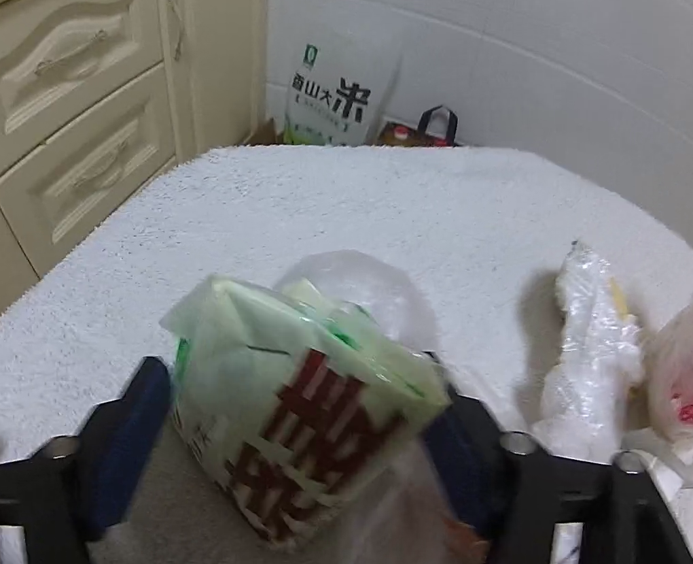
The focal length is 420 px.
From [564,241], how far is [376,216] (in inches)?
3.91

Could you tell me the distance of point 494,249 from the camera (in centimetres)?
17.6

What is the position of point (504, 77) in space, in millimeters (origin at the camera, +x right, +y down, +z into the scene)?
(365, -438, 802)

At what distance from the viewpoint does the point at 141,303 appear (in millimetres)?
132

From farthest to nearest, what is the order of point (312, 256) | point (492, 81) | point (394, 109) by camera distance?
point (394, 109) > point (492, 81) > point (312, 256)

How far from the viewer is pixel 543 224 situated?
0.193m

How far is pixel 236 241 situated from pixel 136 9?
577 millimetres

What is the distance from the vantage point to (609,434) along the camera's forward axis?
4.68 inches

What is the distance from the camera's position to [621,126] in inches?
30.20

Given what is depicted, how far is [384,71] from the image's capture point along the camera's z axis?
814mm

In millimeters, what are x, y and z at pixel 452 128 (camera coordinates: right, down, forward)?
(261, -354, 927)

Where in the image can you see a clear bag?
(363,282)

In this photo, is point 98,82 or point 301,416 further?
point 98,82

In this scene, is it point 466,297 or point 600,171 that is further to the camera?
point 600,171

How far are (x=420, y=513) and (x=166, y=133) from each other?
77.6cm

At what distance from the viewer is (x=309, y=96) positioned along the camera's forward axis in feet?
2.942

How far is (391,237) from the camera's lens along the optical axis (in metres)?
0.169

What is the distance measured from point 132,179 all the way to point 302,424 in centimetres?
71.7
